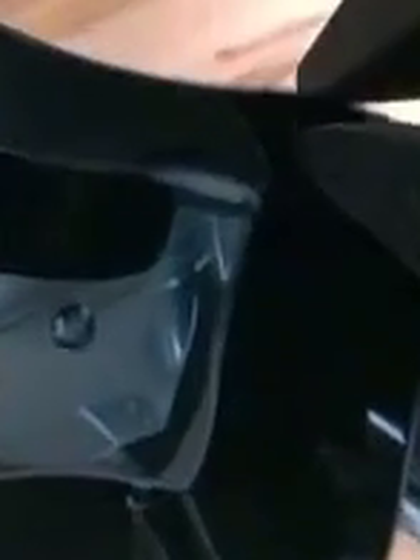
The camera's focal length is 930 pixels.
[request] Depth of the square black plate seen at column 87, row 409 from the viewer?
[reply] Around 12.9 cm
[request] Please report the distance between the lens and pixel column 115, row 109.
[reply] Around 11.9 cm
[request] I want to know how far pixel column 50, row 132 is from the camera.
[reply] Around 11.9 cm
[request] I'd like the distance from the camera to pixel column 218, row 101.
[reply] Around 12.1 cm
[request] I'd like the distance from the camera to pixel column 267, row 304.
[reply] Around 13.0 cm
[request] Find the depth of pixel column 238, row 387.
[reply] Around 13.3 cm
